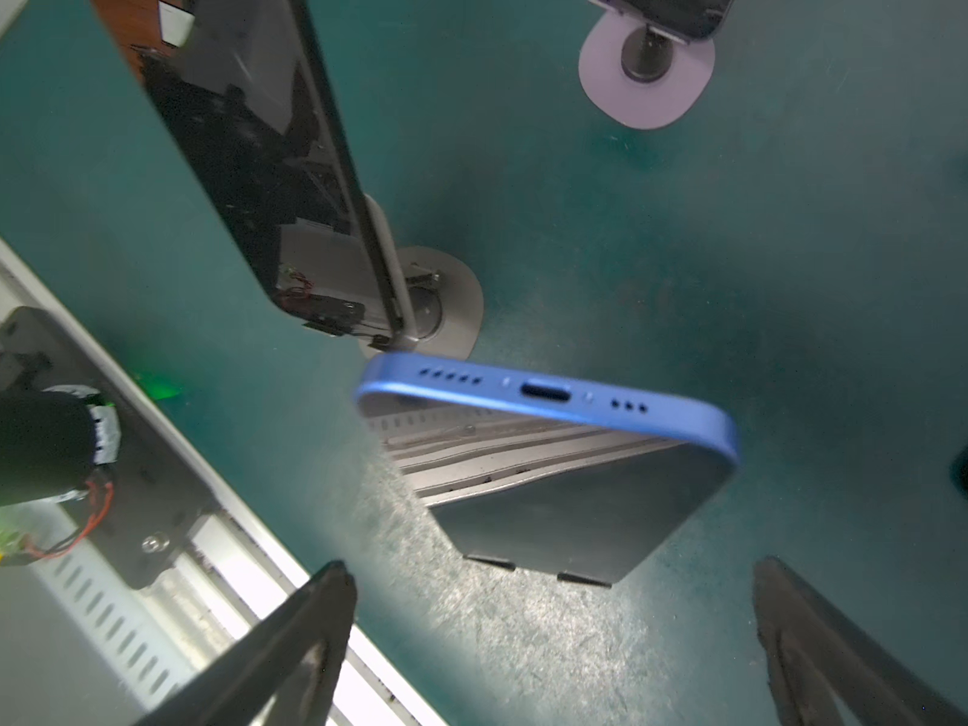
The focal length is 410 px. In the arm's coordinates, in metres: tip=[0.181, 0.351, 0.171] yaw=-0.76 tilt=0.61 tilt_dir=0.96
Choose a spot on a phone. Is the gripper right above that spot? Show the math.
Phone: at (559, 472)
Spot straight below the gripper: (562, 485)
Offset right in the picture ≈ 0.006 m
Offset up in the picture ≈ 0.027 m
Picture right, in the arm's axes = (cos(yaw), sin(yaw)) = (cos(-0.76), sin(-0.76)) = (0.725, -0.689)
Picture up, in the arm's axes = (-sin(yaw), cos(yaw)) = (0.689, 0.725)
Move = offset right · picture right + offset up · picture up = 0.006 · (0.725, -0.689) + 0.027 · (0.689, 0.725) = (0.023, 0.015) m
New position = tip + move = (0.181, 0.351) + (0.023, 0.015) = (0.204, 0.366) m
Length of the move = √(0.023² + 0.015²) = 0.027 m
Lined up (within 0.02 m)? 0.027 ≥ 0.02, so no
